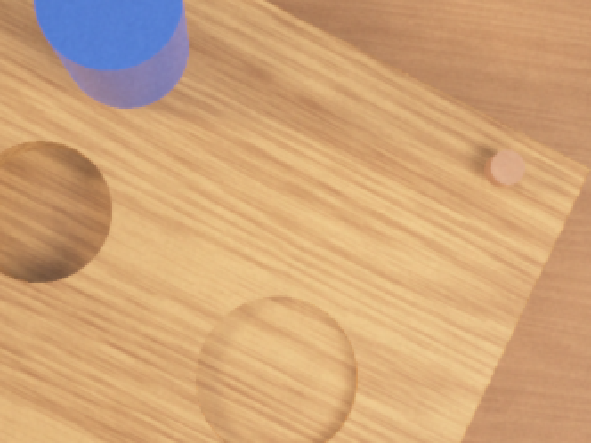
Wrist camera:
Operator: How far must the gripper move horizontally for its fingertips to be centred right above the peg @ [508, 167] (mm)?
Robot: 107
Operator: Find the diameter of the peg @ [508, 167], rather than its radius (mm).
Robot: 9
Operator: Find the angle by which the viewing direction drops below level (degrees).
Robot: 85
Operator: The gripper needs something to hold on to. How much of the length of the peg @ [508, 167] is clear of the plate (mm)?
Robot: 8
